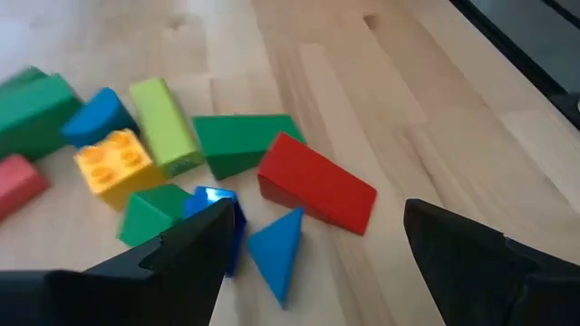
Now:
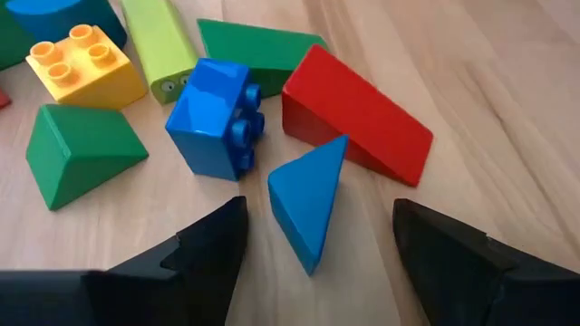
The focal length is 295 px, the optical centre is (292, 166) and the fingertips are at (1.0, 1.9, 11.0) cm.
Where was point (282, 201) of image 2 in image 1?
[258, 258]
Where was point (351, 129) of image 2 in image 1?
[310, 197]
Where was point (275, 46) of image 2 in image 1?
[253, 131]
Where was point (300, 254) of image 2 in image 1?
[274, 293]
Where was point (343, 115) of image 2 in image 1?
[304, 186]
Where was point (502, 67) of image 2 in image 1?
[433, 130]
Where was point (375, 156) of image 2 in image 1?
[330, 214]
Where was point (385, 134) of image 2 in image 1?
[337, 196]
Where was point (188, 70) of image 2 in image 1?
[187, 154]
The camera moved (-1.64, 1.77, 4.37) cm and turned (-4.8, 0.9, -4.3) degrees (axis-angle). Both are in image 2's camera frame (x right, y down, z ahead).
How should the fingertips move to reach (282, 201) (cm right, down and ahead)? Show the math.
Same point in image 1: (258, 258)
Lens distortion: small
With the camera's turn undone = (258, 258) rotated by (4.8, -0.9, 4.3) degrees = (248, 229)
Disparity in x = 248 - 282 = -34 px
Pixels from centre = 248 - 292 = -44 px
Depth = (focal length · move right - pixels from centre · move ahead) / disparity = (295 · (-1.64) - (-44) · 4.37) / (-34) = (-483.8 - (-192.28)) / (-34) = -291.52 / (-34) = 8.6 cm
Right of the camera = (x - centre x) · depth / focal length = (282 - 292) · 8.6 / 295 = -0.3 cm
Down from the camera = (y - centre y) · depth / focal length = (201 - 166) · 8.6 / 295 = 1.0 cm
From the fingertips = (right, down, depth) - fingertips = (-0.3, 1.0, 8.6) - (1.0, 1.9, 11.0) = (-1.3, -0.9, -2.4) cm
Between the fingers? maybe
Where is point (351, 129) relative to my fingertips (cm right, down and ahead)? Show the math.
Same point in image 1: (310, 197)
Lens distortion: small
With the camera's turn undone = (310, 197) rotated by (4.8, -0.9, 4.3) degrees = (304, 173)
Disparity in x = 304 - 351 = -47 px
Pixels from centre = 304 - 292 = 12 px
Depth = (focal length · move right - pixels from centre · move ahead) / disparity = (295 · (-1.64) - 12 · 4.37) / (-47) = (-483.8 - 52.44) / (-47) = -536.24 / (-47) = 11.4 cm
Right of the camera = (x - centre x) · depth / focal length = (351 - 292) · 11.4 / 295 = 2.3 cm
Down from the camera = (y - centre y) · depth / focal length = (129 - 166) · 11.4 / 295 = -1.4 cm
From the fingertips = (right, down, depth) - fingertips = (2.3, -1.4, 11.4) - (1.0, 1.9, 11.0) = (1.3, -3.3, 0.4) cm
Between the fingers? no
